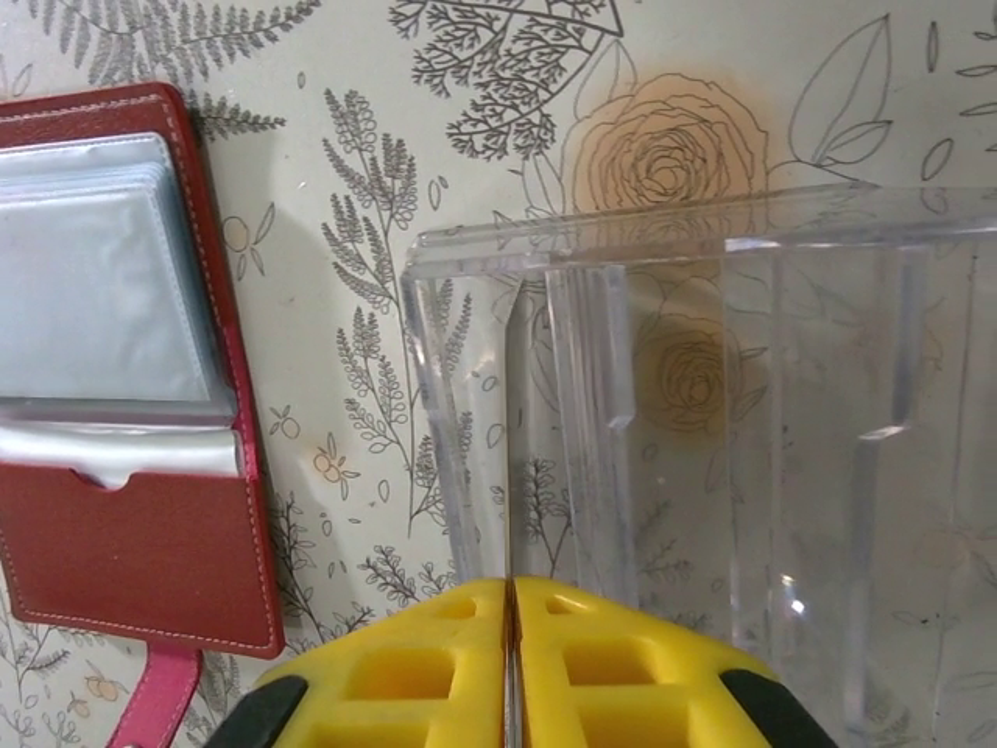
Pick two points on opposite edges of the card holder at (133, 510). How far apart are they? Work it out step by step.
True span ≈ 15.9 cm
Edge pixels: (82, 94), (146, 641)
Apparent span = √((146 − 82)² + (641 − 94)²) = 551 px
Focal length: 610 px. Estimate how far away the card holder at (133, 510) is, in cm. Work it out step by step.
Depth = focal length × true span / apparent span = 610 × 15.9 / 551 = 17.6 cm
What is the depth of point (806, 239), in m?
0.12
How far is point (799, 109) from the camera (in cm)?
11.3
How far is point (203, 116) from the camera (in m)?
0.14
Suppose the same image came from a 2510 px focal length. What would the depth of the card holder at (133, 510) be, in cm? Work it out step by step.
Depth = focal length × true span / apparent span = 2510 × 15.9 / 551 = 72.4 cm
